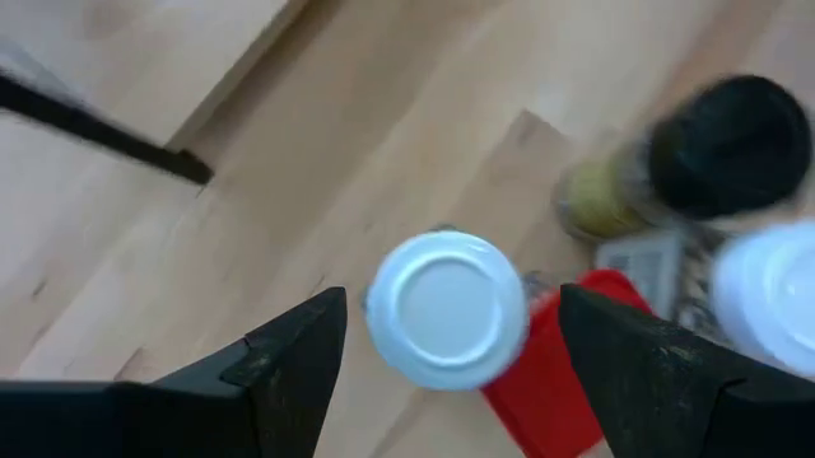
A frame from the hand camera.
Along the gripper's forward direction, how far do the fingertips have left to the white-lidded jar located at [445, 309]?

7 millimetres

